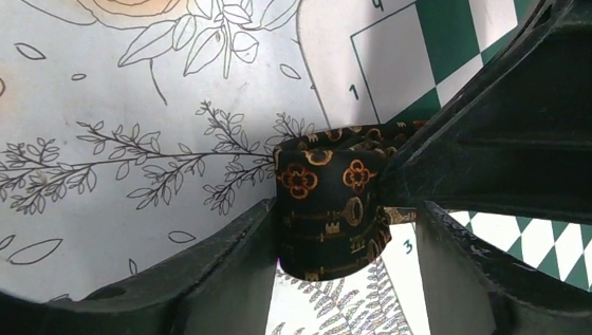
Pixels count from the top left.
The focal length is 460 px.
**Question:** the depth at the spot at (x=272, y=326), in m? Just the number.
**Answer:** 0.16

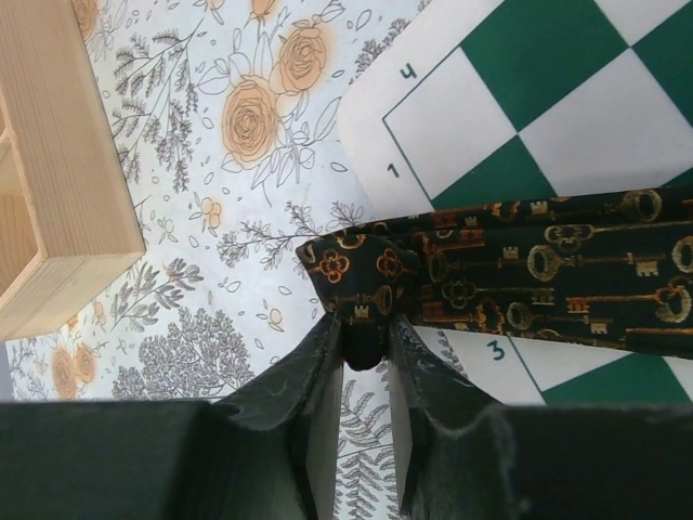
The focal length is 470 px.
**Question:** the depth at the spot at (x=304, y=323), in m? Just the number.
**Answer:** 0.21

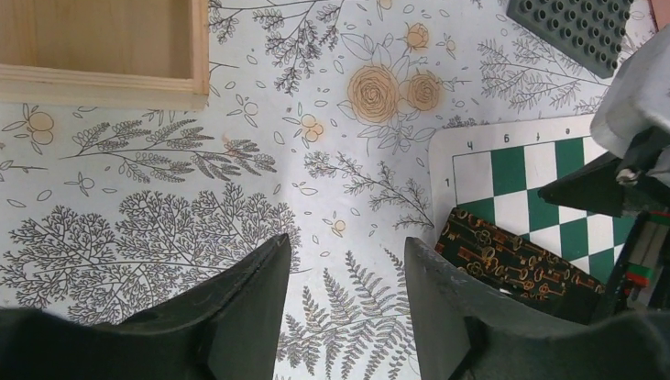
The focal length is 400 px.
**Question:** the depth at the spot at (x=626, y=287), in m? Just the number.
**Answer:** 0.14

